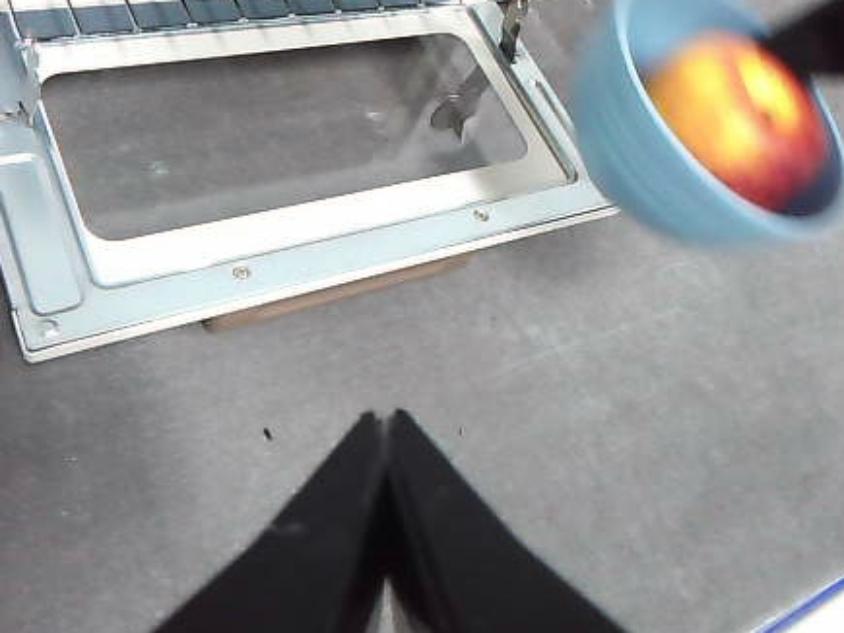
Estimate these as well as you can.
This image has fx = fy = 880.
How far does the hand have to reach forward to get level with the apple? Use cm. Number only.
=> 25.8
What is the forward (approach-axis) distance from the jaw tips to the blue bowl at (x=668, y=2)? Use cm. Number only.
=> 30.5
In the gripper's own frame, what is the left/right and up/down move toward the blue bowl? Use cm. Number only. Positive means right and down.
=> [12.6, -2.4]
